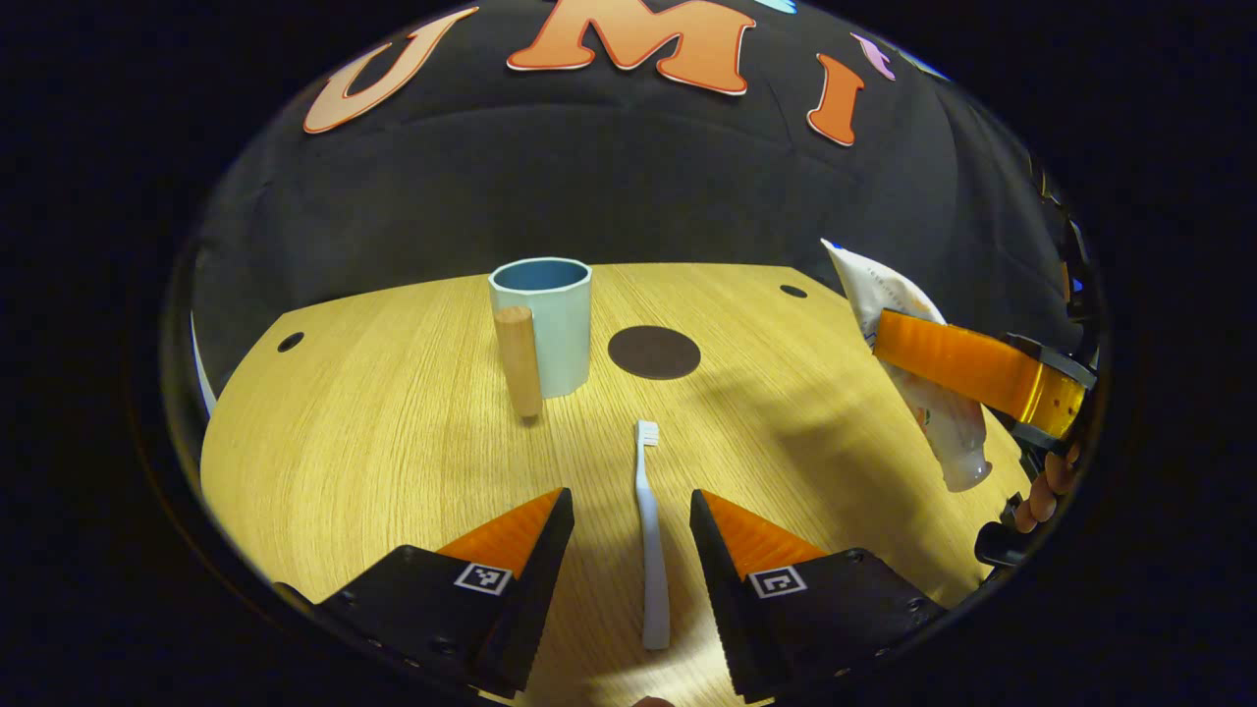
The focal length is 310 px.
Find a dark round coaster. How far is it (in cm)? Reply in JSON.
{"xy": [654, 353], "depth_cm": 24.6}
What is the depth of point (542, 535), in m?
0.092
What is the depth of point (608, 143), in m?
0.265
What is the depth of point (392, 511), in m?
0.116
